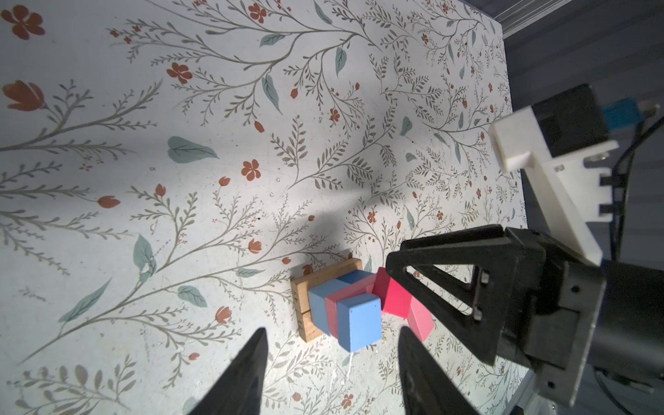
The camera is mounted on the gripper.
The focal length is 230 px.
Lateral shift needed to align the end effector with the light blue cube located at <358, 310>, in cm?
Answer: 1.9 centimeters right.
After going 2.5 centimeters forward, am I still short of the light blue cube located at <358, 310>?
Answer: Yes.
